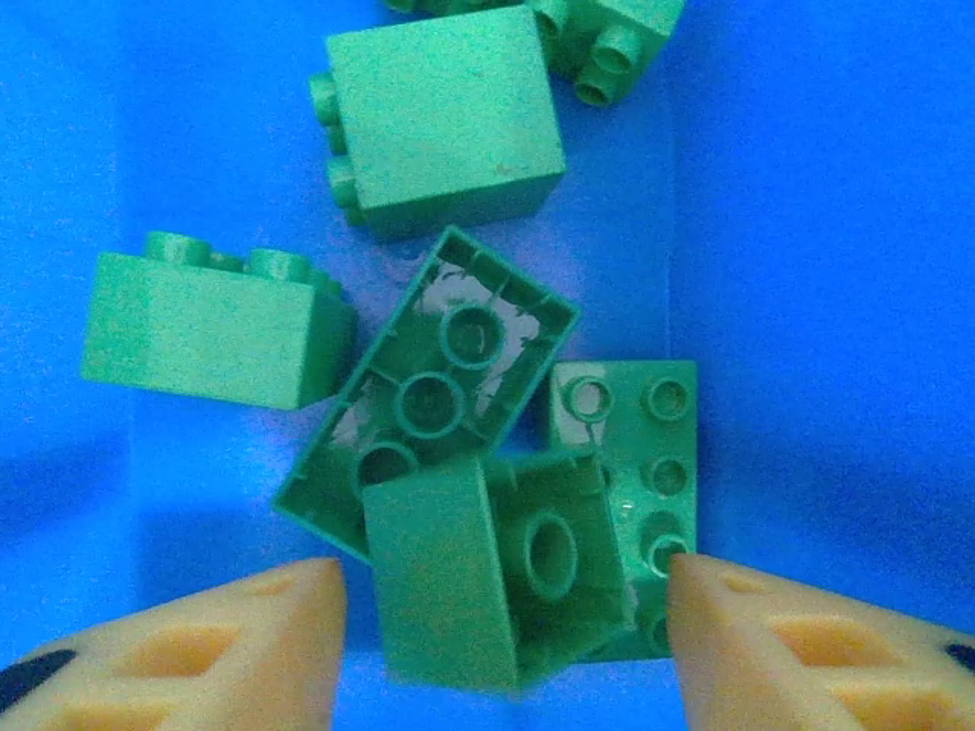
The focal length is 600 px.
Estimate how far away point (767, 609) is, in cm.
7.1
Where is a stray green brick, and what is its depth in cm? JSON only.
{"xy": [442, 387], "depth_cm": 11.9}
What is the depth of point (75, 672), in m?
0.060
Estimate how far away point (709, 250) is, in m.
0.125
